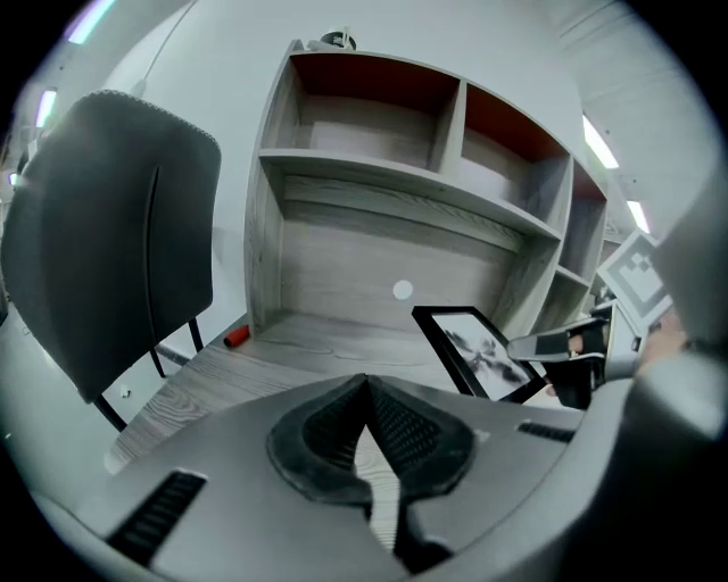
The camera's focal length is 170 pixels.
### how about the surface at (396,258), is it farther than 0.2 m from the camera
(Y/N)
Y

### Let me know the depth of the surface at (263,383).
0.221 m

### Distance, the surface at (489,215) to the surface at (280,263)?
0.489 m

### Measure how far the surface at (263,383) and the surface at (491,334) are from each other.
0.331 m

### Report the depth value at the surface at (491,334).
0.190 m

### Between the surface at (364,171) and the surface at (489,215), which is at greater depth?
the surface at (489,215)

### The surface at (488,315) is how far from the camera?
0.445 m

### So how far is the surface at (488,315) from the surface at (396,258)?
0.335 m

